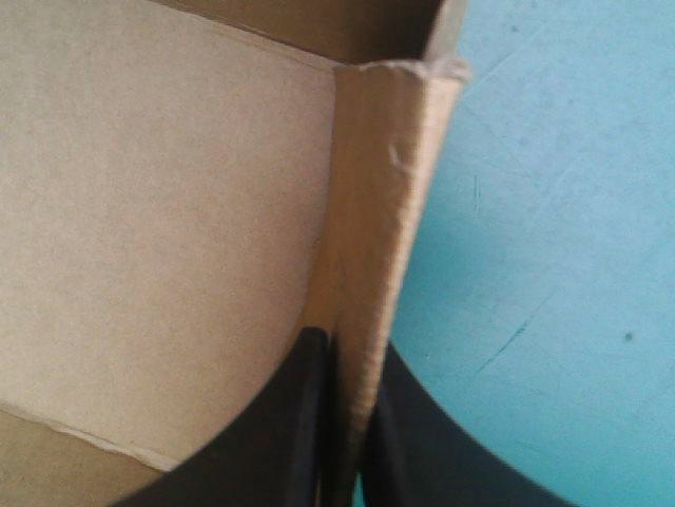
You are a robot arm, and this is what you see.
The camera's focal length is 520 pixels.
the spot at pixel (205, 397) minus the spot at pixel (358, 443) depth - 4.5 inches
the spot at pixel (181, 455) distance from viewpoint - 8.3 inches
camera depth of the spot at pixel (409, 263) - 7.5 inches
